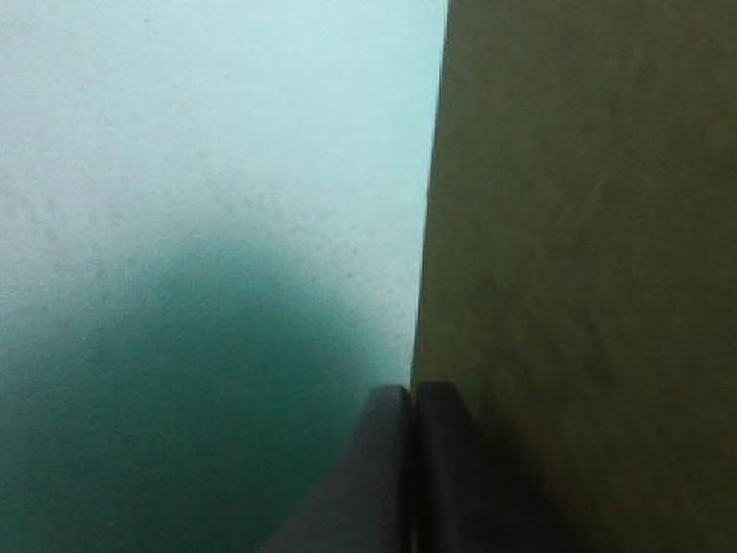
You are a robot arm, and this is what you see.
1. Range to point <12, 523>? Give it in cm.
Approx. 29.5 cm.
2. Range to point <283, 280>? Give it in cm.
Approx. 39.9 cm.
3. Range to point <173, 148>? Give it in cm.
Approx. 37.8 cm.
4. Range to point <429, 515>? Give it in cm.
Approx. 9.5 cm.
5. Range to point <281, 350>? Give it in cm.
Approx. 38.7 cm.
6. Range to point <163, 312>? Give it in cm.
Approx. 35.3 cm.
